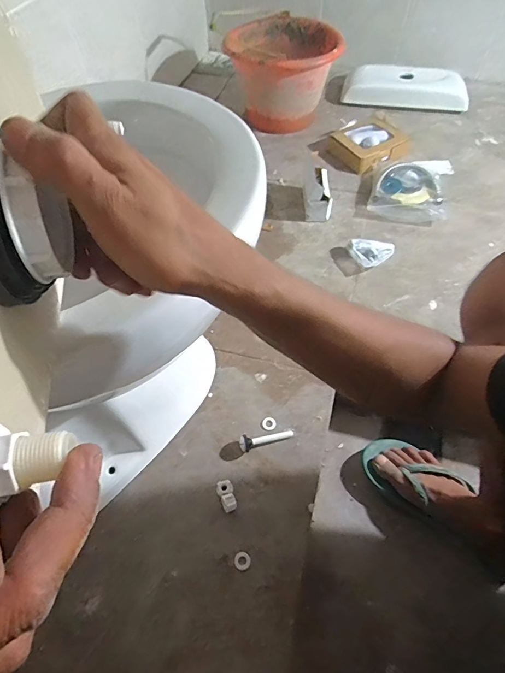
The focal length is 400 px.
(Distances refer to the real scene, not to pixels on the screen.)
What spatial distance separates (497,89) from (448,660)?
4.578 feet

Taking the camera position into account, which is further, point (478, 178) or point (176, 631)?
point (478, 178)

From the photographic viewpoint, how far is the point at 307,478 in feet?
1.895

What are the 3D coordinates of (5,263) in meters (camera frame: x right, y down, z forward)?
(-0.110, -0.033, 0.175)

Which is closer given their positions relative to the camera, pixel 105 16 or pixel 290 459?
pixel 290 459

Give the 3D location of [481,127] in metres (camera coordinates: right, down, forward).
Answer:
(0.611, -0.557, 1.054)

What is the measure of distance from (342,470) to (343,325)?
0.475 m

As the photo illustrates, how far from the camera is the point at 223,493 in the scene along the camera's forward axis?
56.0cm

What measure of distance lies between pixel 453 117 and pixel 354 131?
0.309 metres

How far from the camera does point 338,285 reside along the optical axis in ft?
2.553

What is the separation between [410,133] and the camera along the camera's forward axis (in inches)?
40.07

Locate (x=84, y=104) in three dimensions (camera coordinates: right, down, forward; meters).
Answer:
(-0.089, -0.124, 0.211)

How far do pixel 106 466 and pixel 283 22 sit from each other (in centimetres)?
113.9

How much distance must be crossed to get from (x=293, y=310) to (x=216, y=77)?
4.598 ft

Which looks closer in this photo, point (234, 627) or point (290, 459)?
point (234, 627)

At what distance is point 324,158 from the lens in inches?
38.93

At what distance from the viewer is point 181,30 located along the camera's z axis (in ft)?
3.799

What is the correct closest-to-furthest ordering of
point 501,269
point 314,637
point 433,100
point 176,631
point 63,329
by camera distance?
point 63,329, point 501,269, point 176,631, point 314,637, point 433,100

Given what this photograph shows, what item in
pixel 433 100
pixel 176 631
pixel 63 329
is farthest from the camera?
pixel 433 100

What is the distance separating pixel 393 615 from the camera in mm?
555

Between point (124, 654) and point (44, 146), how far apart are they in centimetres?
55.8

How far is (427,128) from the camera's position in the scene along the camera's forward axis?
1036 millimetres

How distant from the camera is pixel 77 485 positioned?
15.8 cm
